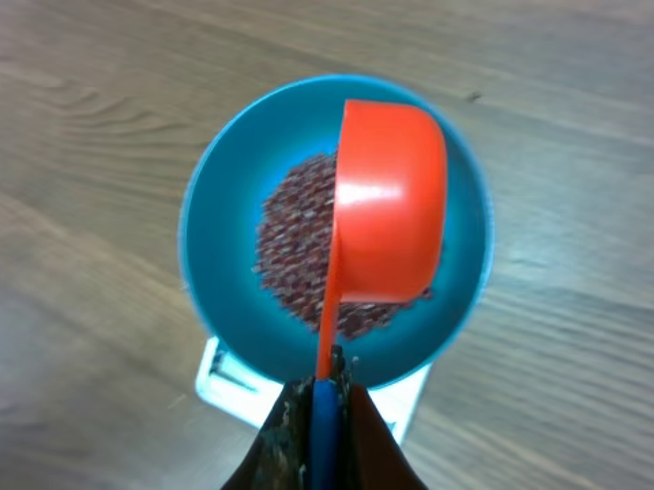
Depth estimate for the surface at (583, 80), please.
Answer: 30.0 cm
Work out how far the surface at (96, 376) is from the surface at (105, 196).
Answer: 15.4 cm
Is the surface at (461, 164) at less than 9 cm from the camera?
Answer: no
